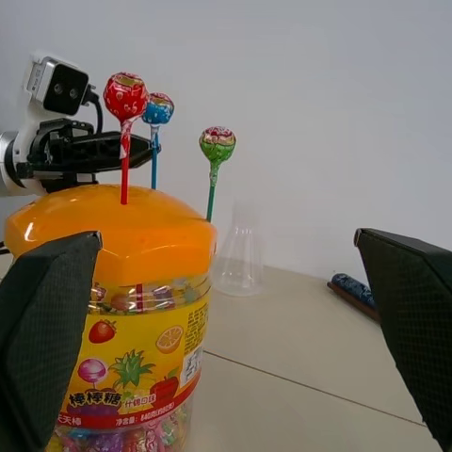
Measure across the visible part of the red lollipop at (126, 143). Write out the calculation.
True span ≈ 8.0 cm
Edge pixels: (126, 72), (126, 202)
Span in the image = 202 − 72 = 130 px
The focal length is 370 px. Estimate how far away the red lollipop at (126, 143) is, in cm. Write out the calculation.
Distance from the camera = focal length × true span / span in the image = 370 × 8.0 / 130 = 22.8 cm
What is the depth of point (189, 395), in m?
0.258
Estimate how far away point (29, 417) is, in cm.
6.1
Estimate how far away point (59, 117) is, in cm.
31.1
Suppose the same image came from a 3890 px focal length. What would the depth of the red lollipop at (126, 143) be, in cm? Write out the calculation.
Distance from the camera = focal length × true span / span in the image = 3890 × 8.0 / 130 = 239.4 cm
